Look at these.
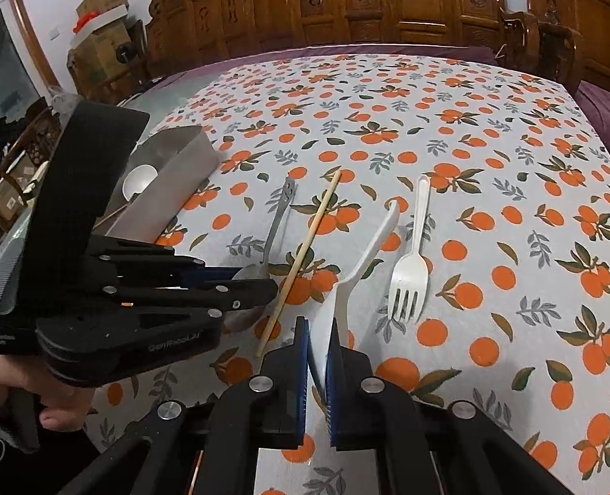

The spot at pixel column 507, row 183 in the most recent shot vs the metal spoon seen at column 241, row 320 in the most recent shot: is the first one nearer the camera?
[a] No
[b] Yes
[a] No
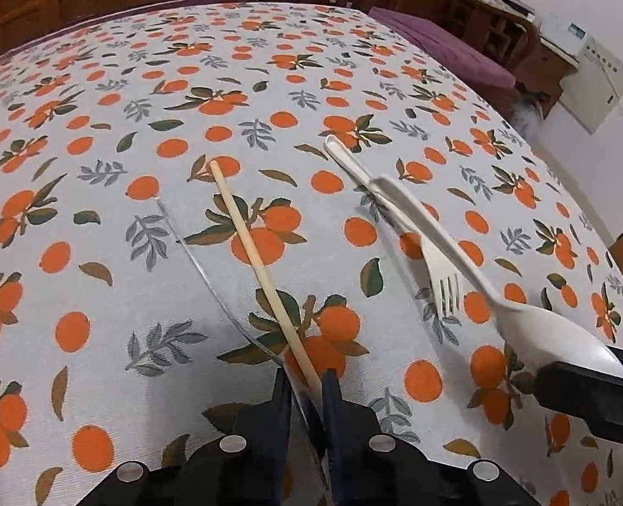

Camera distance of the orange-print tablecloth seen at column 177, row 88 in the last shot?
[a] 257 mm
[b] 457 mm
[a] 257 mm
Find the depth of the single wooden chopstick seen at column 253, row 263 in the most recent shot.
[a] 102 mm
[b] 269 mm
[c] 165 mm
[c] 165 mm
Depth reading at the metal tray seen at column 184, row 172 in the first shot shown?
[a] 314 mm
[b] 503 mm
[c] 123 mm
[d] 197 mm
[a] 314 mm
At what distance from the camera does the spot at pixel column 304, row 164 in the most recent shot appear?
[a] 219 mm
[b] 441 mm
[a] 219 mm
